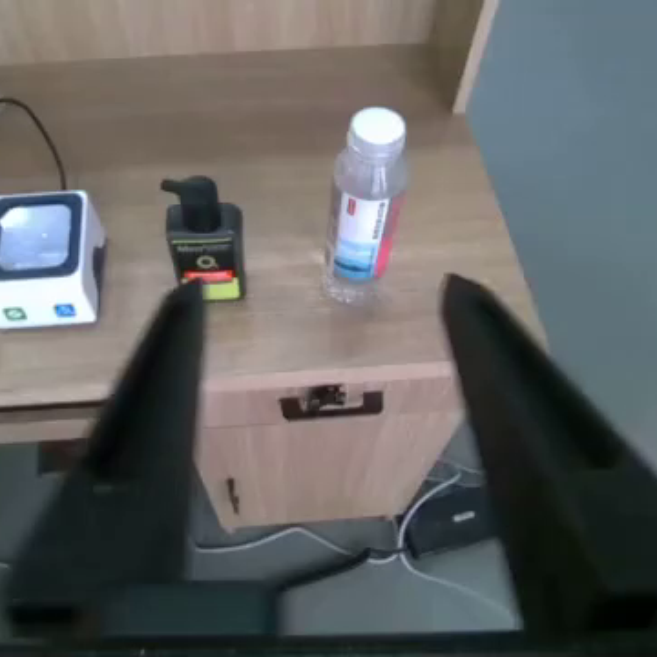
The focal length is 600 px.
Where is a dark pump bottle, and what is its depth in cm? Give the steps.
Position in the image: (205, 221)
Edges: (169, 242), (241, 235)
Apparent size = √((241 − 169)² + (242 − 235)²) = 72 px
Physical size ≈ 6.2 cm
Distance from the camera = focal length × physical size ÷ apparent size = 600 × 6.2 ÷ 72 = 51.7 cm
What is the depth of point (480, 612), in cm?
110.5
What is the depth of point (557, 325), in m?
1.411
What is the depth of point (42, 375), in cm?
53.9
